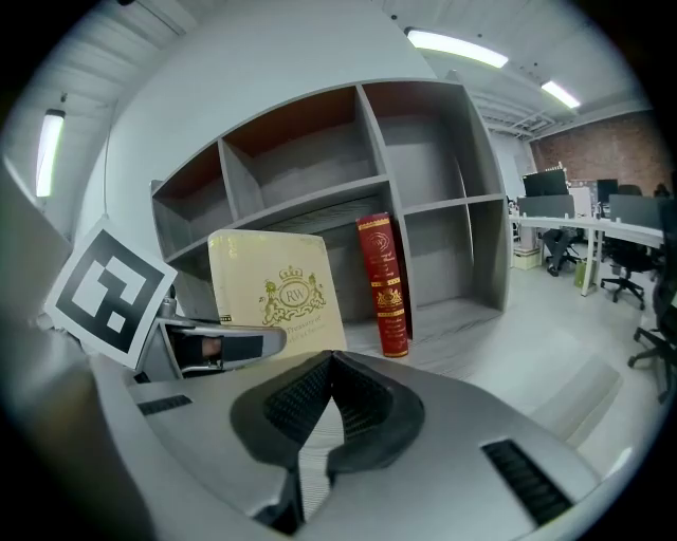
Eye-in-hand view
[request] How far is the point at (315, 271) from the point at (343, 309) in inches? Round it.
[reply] Best guess: 10 in.
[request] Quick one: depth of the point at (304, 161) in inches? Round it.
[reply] Looks like 14 in.
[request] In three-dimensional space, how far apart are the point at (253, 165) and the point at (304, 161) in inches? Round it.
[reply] I'd say 6 in.
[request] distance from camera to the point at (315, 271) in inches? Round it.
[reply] Maybe 9 in.
